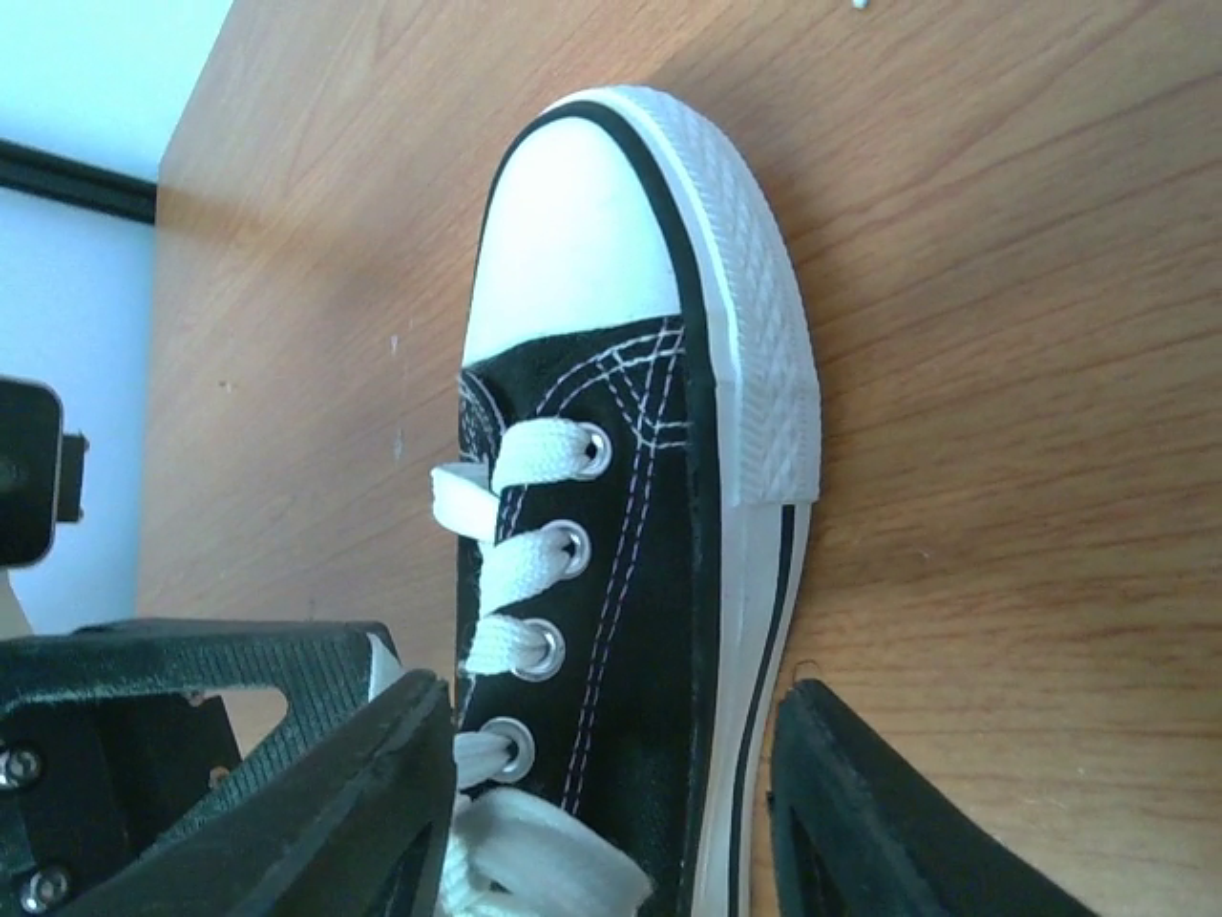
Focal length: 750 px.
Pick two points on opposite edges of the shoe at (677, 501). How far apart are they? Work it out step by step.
Actual size ≈ 7.1 cm
Opposite edges: (434, 501), (812, 501)
Size in the image = 812 − 434 = 378 px
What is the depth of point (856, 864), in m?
0.062
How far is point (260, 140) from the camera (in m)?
0.429
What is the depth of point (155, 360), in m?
0.587
